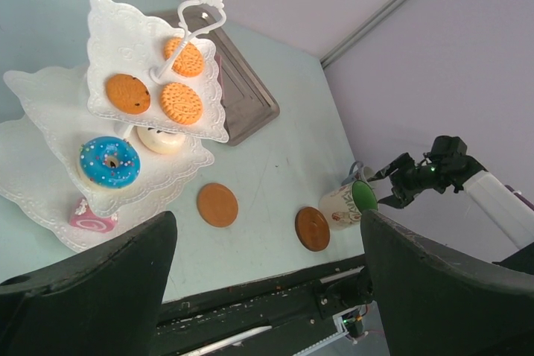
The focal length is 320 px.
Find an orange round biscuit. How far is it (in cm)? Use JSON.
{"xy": [127, 91], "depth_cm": 30.7}
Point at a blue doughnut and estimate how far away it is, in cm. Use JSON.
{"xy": [107, 159], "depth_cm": 37.8}
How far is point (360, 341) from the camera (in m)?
0.742
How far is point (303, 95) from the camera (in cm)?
100.7
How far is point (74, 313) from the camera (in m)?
0.070
